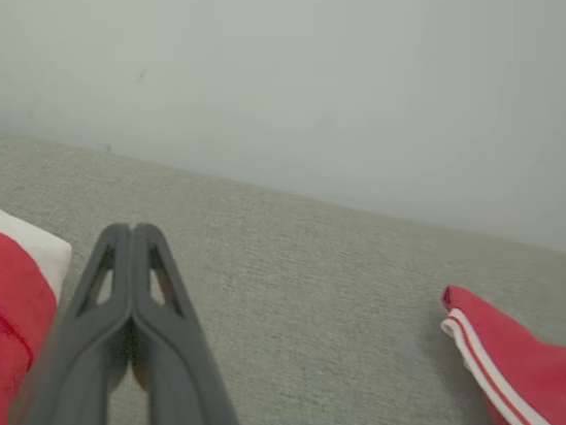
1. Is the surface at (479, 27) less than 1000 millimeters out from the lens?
yes
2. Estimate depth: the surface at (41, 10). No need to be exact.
The camera is separated from the surface at (41, 10) by 409 millimeters.
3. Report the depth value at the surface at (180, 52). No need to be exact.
Looking through the camera, the surface at (180, 52) is about 430 millimeters away.
